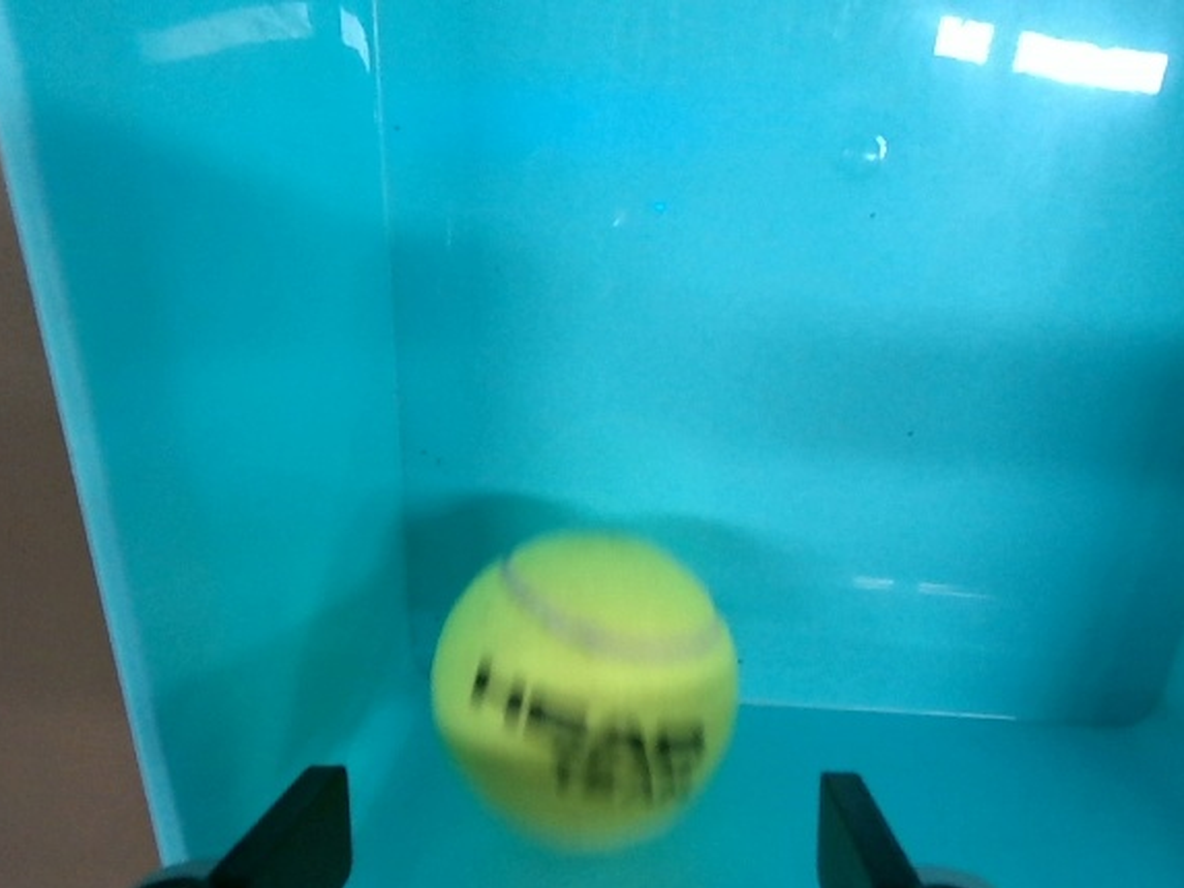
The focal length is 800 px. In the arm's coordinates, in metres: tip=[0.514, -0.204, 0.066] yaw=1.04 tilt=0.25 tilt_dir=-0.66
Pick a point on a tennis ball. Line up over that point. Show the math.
Tennis ball: pixel (585, 680)
Spot straight below the gripper: (592, 778)
Gap right in the picture ~ -0.002 m
Gap up in the picture ~ 0.019 m
Picture right, in the arm's axes = (cos(yaw), sin(yaw)) = (cos(1.04), sin(1.04)) = (0.506, 0.862)
Picture up, in the arm's axes = (-sin(yaw), cos(yaw)) = (-0.862, 0.506)
Move = gap right * picture right + gap up * picture up = -0.002 * (0.506, 0.862) + 0.019 * (-0.862, 0.506) = (-0.017, 0.008) m
New position = tip + move = (0.514, -0.204) + (-0.017, 0.008) = (0.497, -0.196) m
Length of the move = sqrt((-0.017)**2 + 0.008**2) = 0.019 m
Lined up before the move (within 0.02 m)? 0.019 < 0.02, so yes
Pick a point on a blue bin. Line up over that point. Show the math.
Blue bin: pixel (889, 308)
Spot straight below the gripper: (592, 778)
Gap right in the picture ~ 0.070 m
Gap up in the picture ~ 0.088 m
Picture right, in the arm's axes = (cos(yaw), sin(yaw)) = (cos(1.04), sin(1.04)) = (0.506, 0.862)
Picture up, in the arm's axes = (-sin(yaw), cos(yaw)) = (-0.862, 0.506)
Move = gap right * picture right + gap up * picture up = 0.070 * (0.506, 0.862) + 0.088 * (-0.862, 0.506) = (-0.040, 0.105) m
New position = tip + move = (0.514, -0.204) + (-0.040, 0.105) = (0.474, -0.099) m
Length of the move = sqrt((-0.040)**2 + 0.105**2) = 0.112 m
Lined up before the move (within 0.02 m)? 0.112 >= 0.02, so no
